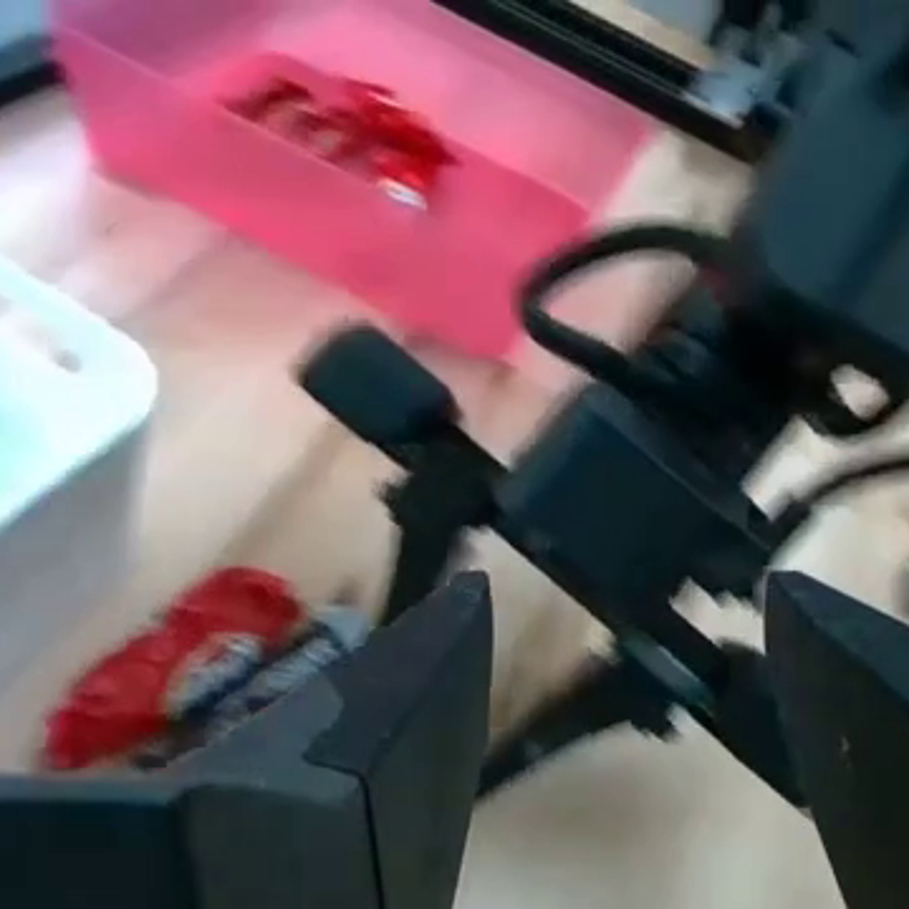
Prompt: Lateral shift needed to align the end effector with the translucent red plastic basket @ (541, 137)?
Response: left 0.021 m

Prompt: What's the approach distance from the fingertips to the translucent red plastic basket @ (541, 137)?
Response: 0.430 m

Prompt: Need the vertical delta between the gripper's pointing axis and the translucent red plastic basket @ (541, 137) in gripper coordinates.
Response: up 0.071 m

